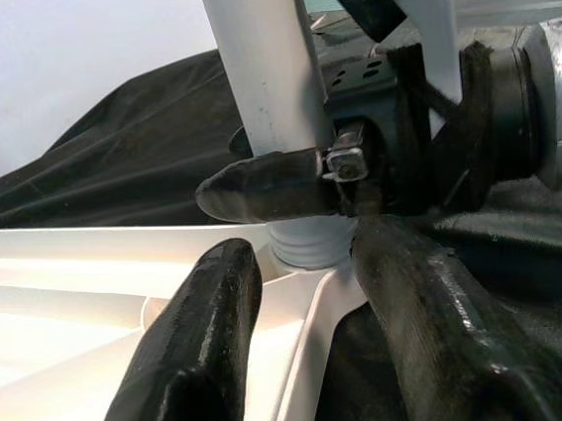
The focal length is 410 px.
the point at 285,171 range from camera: 142 mm.
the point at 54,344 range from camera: 222 mm.
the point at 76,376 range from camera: 188 mm.
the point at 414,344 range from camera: 69 mm.
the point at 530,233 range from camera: 192 mm.
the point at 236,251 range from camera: 88 mm.
